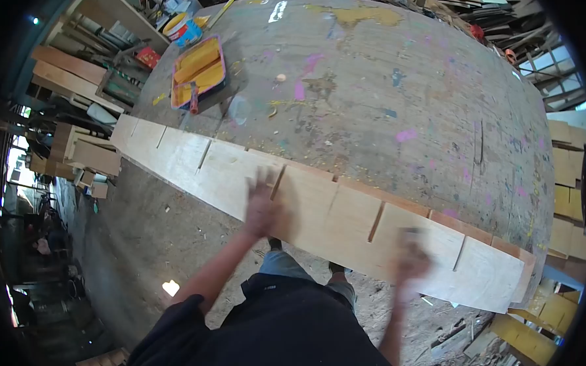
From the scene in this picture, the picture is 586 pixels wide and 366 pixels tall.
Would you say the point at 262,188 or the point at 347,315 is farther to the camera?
the point at 262,188

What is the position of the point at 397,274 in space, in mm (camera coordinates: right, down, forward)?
(265, 229, 422)

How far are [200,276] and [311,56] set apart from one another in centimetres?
78.9

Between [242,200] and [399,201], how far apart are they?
17.60 inches

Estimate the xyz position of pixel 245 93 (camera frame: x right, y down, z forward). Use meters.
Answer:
(-0.178, -0.341, 0.701)

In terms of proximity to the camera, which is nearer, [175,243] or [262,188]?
[262,188]

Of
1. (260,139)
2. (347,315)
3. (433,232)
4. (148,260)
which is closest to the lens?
(347,315)

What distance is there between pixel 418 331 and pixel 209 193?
174.2 centimetres

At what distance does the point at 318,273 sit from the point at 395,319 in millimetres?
976

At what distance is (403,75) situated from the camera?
1.908 ft

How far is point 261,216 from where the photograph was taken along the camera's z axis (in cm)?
50.2

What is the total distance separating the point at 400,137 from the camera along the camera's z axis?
1.807 ft

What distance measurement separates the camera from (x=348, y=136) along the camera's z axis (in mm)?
589

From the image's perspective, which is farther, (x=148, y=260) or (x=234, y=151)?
(x=148, y=260)

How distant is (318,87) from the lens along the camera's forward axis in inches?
25.24

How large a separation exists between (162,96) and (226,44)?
0.438 meters

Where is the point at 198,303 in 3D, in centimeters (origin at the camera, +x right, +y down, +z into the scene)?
(-17.4, 22.1, 29.4)

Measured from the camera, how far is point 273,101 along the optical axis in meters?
0.665

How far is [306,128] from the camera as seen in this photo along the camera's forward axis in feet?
2.028

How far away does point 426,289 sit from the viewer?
1.309ft

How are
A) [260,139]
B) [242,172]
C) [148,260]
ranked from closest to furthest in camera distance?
[242,172] → [260,139] → [148,260]

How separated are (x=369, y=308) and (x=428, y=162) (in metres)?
1.211

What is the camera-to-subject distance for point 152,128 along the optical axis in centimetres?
74.1
